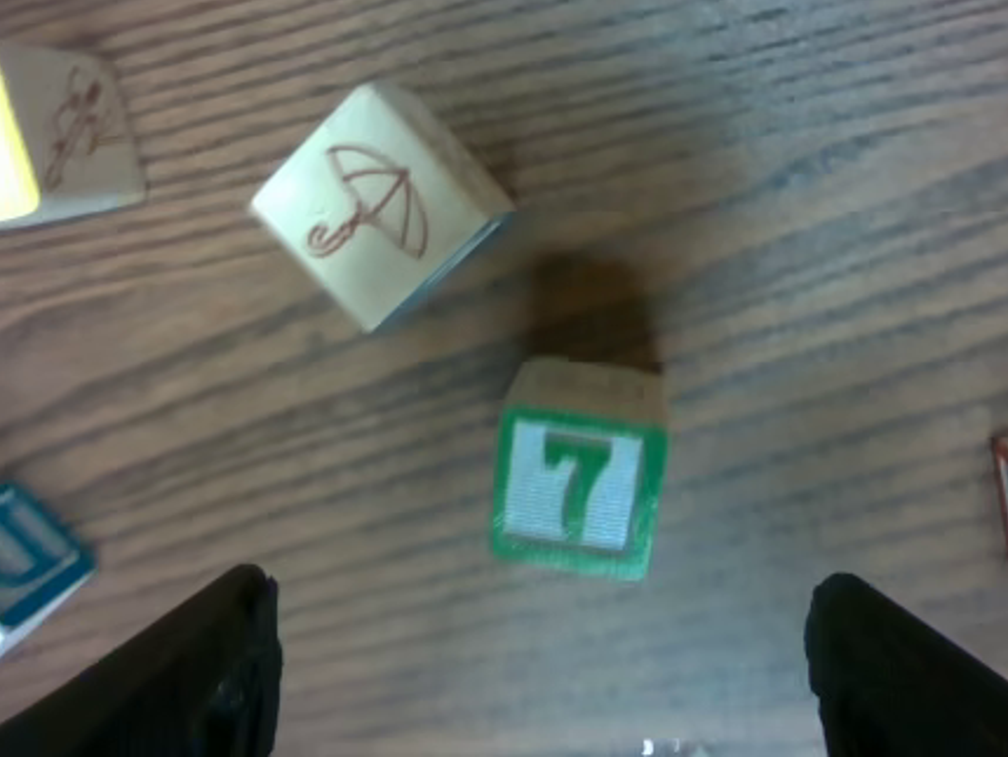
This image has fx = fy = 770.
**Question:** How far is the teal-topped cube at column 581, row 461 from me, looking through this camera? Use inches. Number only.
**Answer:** 5

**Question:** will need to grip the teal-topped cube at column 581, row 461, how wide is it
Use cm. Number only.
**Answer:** 3

